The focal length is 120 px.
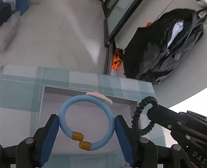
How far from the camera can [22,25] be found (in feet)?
2.504

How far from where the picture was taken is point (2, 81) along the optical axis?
170mm

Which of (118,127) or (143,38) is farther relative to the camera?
(143,38)

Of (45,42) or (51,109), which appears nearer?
(51,109)

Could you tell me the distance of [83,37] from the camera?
103.7cm

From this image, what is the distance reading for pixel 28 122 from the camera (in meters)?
0.169

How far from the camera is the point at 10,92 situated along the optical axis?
0.172m

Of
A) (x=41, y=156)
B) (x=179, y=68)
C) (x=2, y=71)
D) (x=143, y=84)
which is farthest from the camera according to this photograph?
(x=179, y=68)

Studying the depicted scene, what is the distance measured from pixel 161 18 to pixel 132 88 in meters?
0.377

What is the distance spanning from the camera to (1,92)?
0.528ft

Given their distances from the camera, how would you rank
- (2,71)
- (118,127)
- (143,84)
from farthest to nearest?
(143,84) → (2,71) → (118,127)

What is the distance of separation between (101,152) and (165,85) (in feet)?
1.544

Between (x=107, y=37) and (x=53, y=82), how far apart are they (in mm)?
1006

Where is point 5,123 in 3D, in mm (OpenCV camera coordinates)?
(-166, 68, 144)

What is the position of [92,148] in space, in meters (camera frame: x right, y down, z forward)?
(-0.010, 0.064, 0.105)

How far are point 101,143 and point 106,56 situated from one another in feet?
3.150

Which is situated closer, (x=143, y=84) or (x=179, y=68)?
(x=143, y=84)

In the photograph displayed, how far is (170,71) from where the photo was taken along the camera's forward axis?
0.465m

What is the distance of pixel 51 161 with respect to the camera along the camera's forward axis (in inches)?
6.18

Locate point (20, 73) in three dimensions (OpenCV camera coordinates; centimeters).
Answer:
(-16.8, -2.3, 19.8)

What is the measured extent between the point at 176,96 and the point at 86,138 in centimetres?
45.1

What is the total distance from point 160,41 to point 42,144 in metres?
0.438

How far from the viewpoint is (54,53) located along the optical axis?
0.794 m
